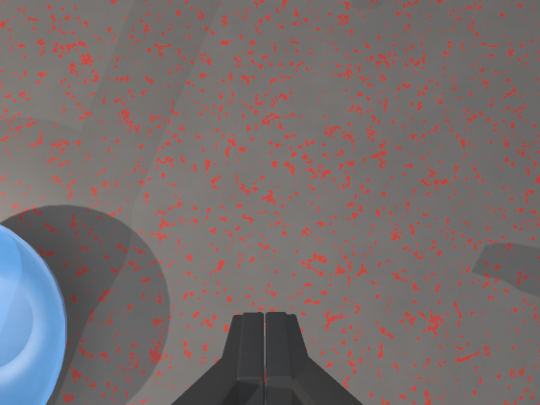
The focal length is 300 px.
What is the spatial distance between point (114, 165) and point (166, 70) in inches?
3.97

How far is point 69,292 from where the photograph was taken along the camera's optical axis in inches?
10.11

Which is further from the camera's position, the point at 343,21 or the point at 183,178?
the point at 343,21

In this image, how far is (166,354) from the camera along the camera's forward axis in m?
0.26

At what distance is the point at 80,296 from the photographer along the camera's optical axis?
0.843ft

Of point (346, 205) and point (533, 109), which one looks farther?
point (533, 109)

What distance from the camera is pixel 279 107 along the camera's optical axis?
0.943ft

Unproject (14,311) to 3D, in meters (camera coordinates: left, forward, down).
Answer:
(0.216, 0.248, 0.092)

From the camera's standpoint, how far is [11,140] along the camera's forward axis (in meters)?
0.27

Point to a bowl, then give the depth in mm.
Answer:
(5, 332), 246 mm

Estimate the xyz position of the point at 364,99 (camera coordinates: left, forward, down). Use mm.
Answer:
(-91, 294, -99)

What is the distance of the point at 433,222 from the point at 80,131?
0.34 meters

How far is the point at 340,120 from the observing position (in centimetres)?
29.0

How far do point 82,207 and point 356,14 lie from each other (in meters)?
0.32

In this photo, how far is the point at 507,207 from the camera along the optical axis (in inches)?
11.48

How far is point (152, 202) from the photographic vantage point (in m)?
0.27

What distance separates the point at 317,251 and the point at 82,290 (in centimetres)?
21.0
